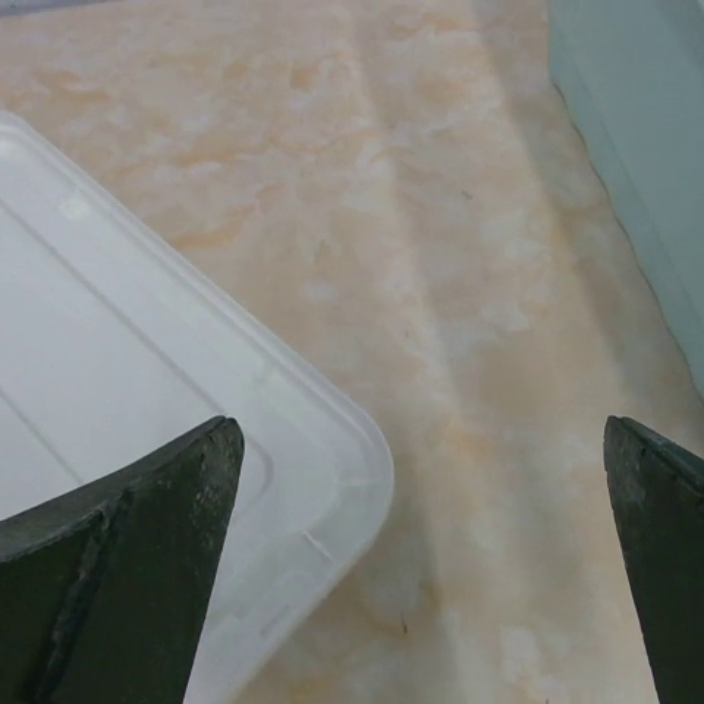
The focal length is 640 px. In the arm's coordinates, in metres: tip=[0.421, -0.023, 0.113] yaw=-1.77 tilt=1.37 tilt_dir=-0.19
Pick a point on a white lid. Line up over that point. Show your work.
White lid: at (60, 348)
Where the gripper would land: (435, 529)
Error right in the image: about -0.158 m
Error up in the image: about 0.073 m
Image right, in the arm's axes = (cos(yaw), sin(yaw)) = (cos(-1.77), sin(-1.77)) = (-0.198, -0.980)
Image up, in the arm's axes = (-sin(yaw), cos(yaw)) = (0.980, -0.198)
Move = error right * image right + error up * image up = -0.158 * (-0.198, -0.980) + 0.073 * (0.980, -0.198) = (0.103, 0.140) m
Goal = tip + move = (0.421, -0.023) + (0.103, 0.140) = (0.524, 0.117) m
Length of the move = sqrt(0.103^2 + 0.140^2) = 0.174 m
Lined up already (within 0.02 m)? 0.174 >= 0.02, so no
